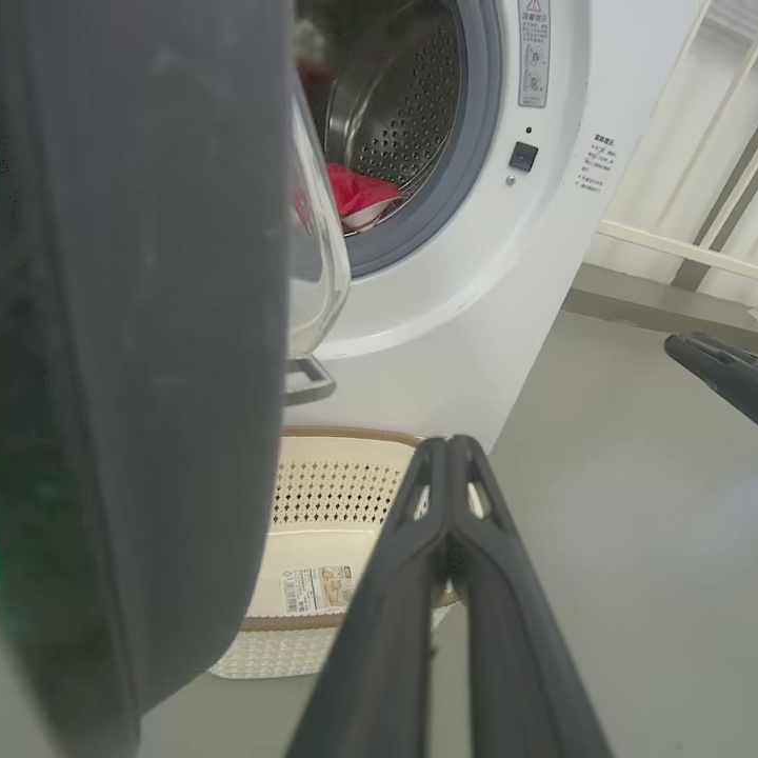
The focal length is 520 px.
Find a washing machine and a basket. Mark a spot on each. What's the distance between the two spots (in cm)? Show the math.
Washing machine: at (482, 98), depth ≈ 41.7 cm
Basket: at (342, 464), depth ≈ 60.1 cm
Difference in the image plane ≈ 36.4 cm
Depth difference = 60.1 − 41.7 = 18.4 cm
Straight-line distance = √(difference in the image plane² + depth difference²) = √(36.4² + 18.4²) = 40.8 cm
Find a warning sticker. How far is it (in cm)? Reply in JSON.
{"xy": [318, 587], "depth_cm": 56.1}
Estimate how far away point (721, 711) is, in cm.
57.1
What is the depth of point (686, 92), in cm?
120.9
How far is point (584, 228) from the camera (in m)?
0.484
